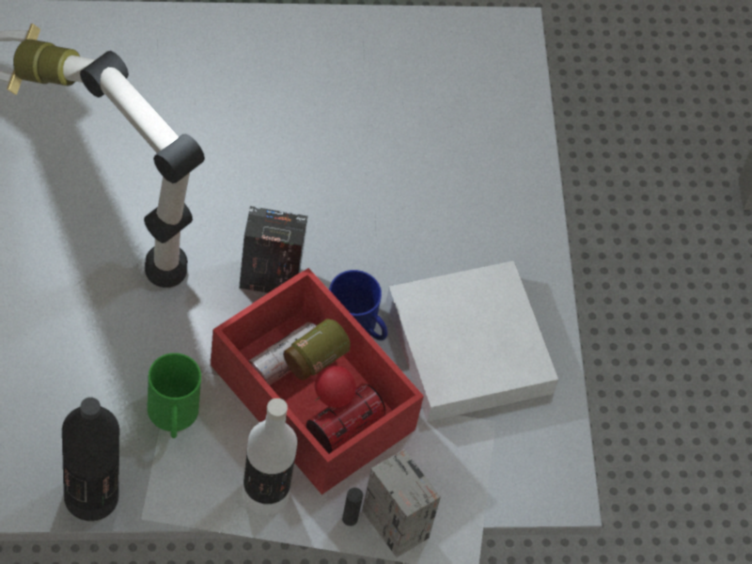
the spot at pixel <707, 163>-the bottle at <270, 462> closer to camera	The bottle at <270, 462>.
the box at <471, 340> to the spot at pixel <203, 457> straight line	0.49 metres.
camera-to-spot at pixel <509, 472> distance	3.87 metres.
